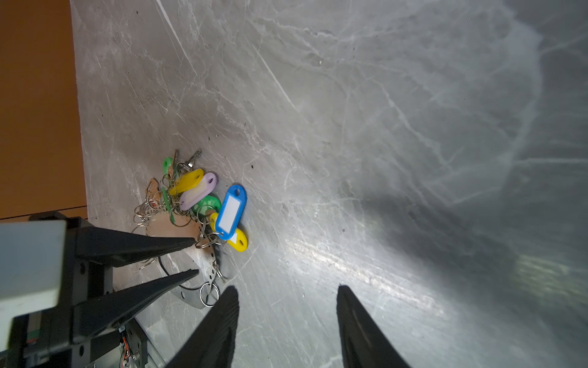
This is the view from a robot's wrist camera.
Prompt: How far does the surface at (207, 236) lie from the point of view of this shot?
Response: About 8.3 inches.

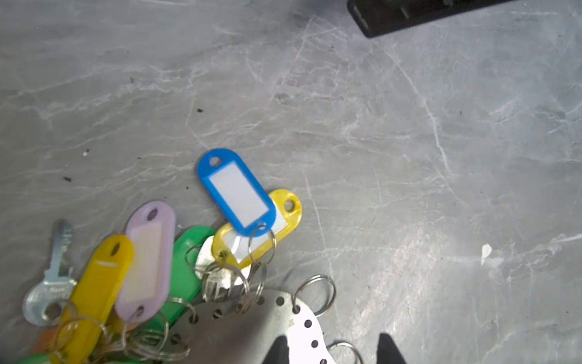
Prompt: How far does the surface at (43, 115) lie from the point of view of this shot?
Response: About 6.1 inches.

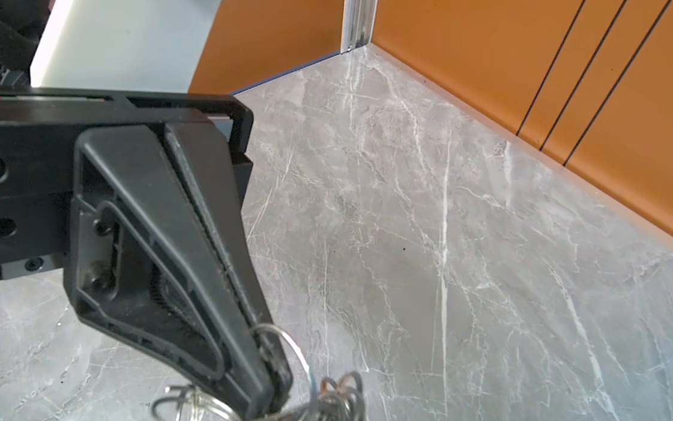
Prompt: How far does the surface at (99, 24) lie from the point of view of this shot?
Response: About 4.1 inches.

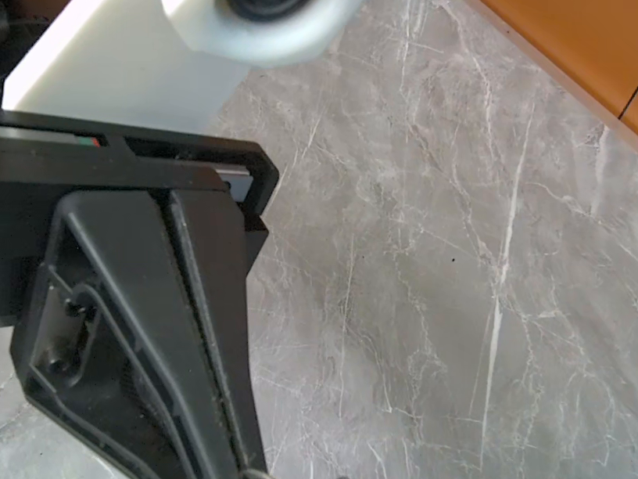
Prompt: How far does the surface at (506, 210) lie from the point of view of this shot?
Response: About 19.0 inches.

